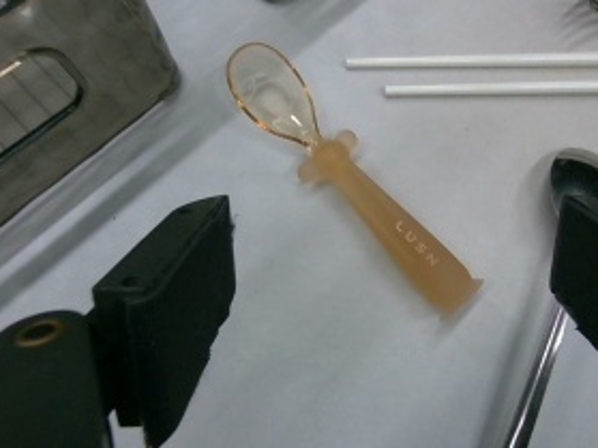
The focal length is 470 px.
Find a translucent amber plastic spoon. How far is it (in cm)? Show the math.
Location: (271, 93)
Opposite edges: (236, 52), (460, 307)
Size in pixels = √((460 - 236)² + (307 - 52)²) = 339 px
Real size ≈ 13.9 cm
Depth = focal length · real size / size in pixels = 470 · 13.9 / 339 = 19.3 cm
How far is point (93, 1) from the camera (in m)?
0.131
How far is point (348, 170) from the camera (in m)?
0.179
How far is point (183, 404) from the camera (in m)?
0.074
